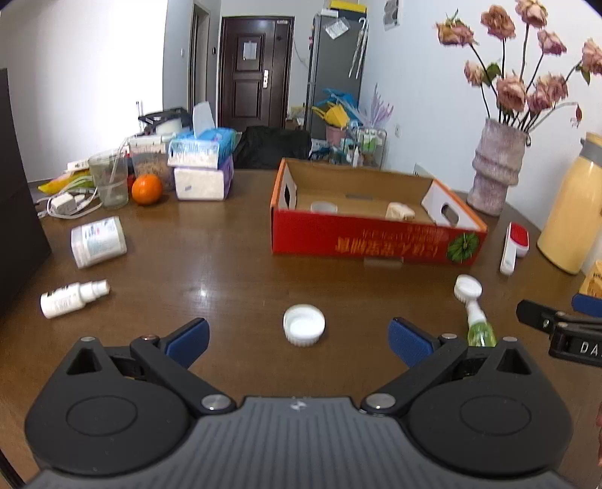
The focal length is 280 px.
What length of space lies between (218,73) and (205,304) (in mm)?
4732

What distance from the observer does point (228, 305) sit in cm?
30.2

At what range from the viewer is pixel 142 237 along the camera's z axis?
39.5cm

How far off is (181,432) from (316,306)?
271mm

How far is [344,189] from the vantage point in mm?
564

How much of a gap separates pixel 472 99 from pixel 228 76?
4.127m

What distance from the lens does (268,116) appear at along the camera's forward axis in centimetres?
431.7

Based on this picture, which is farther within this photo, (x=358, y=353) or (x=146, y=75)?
(x=146, y=75)

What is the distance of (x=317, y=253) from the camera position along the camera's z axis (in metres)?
0.384

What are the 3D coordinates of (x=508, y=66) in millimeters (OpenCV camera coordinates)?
(776, -685, 652)

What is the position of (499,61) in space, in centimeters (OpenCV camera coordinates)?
(78.8, -74.9, 70.2)

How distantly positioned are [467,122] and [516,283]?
38.99 inches

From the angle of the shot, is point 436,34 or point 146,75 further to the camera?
point 146,75

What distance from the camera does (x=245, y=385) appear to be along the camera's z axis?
0.223m

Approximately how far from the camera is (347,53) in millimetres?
2411

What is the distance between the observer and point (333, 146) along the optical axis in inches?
104.43

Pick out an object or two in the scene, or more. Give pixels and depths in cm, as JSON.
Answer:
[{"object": "white cap", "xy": [304, 330], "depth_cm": 26.4}, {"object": "small white spray bottle", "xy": [71, 294], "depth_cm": 24.4}, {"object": "white pill bottle", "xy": [97, 241], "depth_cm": 31.6}]

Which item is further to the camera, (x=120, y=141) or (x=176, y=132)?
(x=120, y=141)
